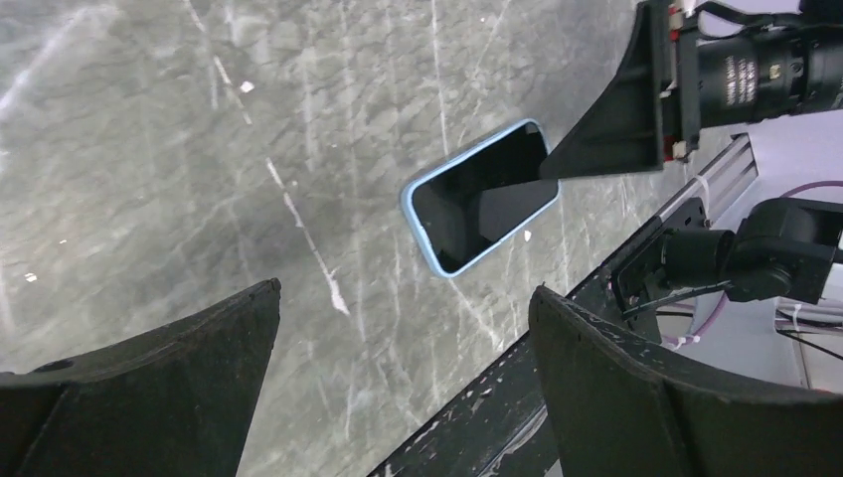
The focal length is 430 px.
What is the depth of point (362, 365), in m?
0.286
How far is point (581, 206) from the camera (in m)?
0.411
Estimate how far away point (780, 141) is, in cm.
59.2
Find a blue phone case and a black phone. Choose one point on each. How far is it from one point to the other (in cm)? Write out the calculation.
Blue phone case: at (420, 234), depth ~ 30.7 cm
Black phone: at (466, 211), depth ~ 32.8 cm
Gap across the image ~ 4.0 cm
Depth gap = 32.8 - 30.7 = 2.1 cm
Straight-line distance = sqrt(gap across the image**2 + depth gap**2) = sqrt(4.0**2 + 2.1**2) = 4.5 cm
